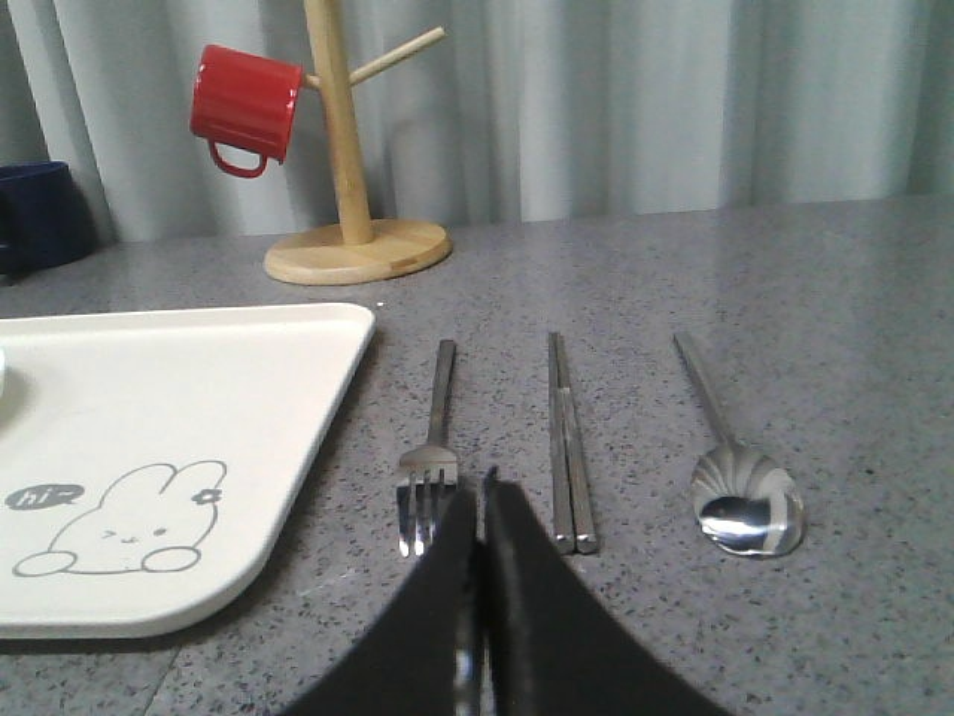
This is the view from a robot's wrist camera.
For alignment with the tray near <164, 431>, what lateral step should the arm take? (Unit: meters)
=> Left: 0.150 meters.
What's the camera depth reading for the handle near <444, 351>? (Unit: meters)
=> 0.408 meters.
fingertips to the fork near <428, 466> under 0.1 meters?
=> No.
Do we move right or left to line up with the handle near <444, 351>?
=> Left.
From the camera, how far is the tray near <164, 431>? (Unit: meters)
=> 0.349 meters.
